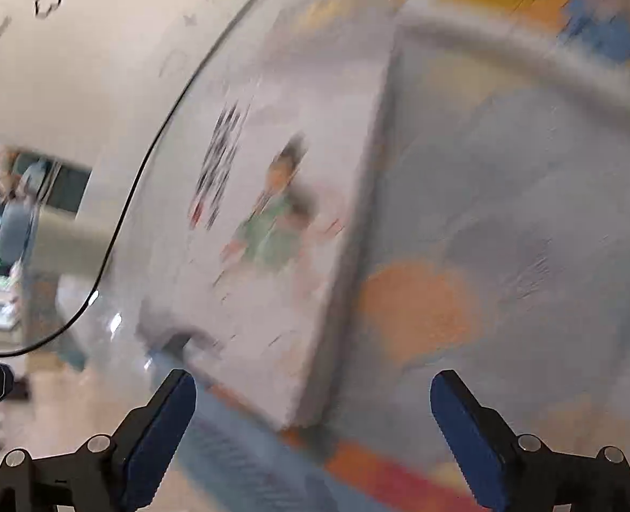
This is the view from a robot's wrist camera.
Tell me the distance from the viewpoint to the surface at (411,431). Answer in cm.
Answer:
Approx. 10.7 centimeters
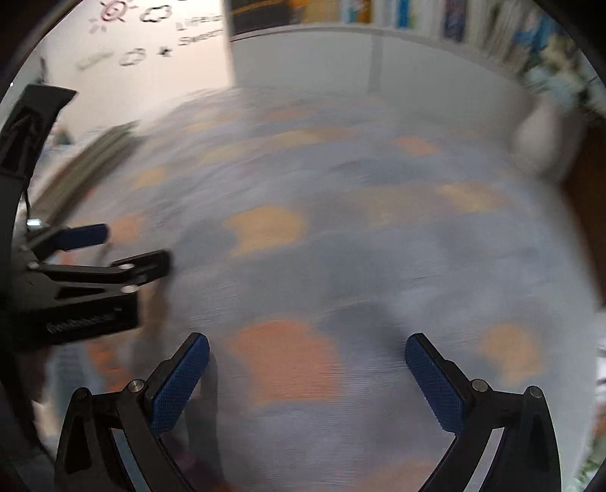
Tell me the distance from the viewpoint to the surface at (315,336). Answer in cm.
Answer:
Approx. 11.8 centimeters
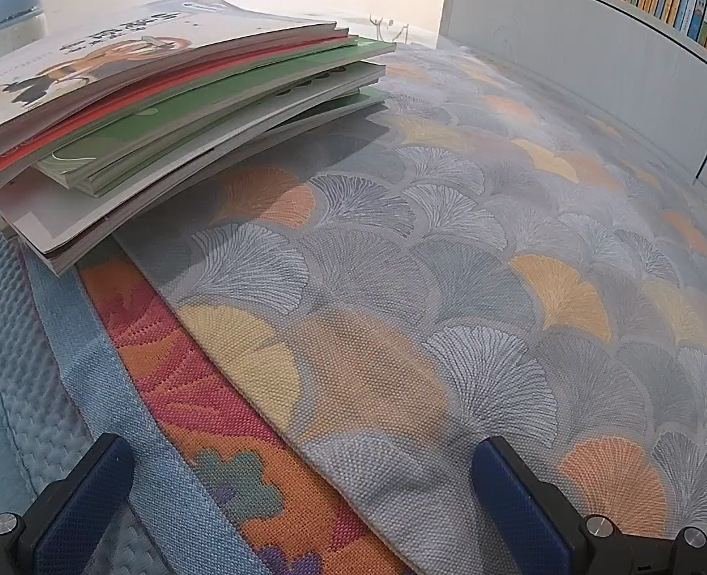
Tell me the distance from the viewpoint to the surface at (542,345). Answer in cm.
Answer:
Approx. 13.6 centimeters
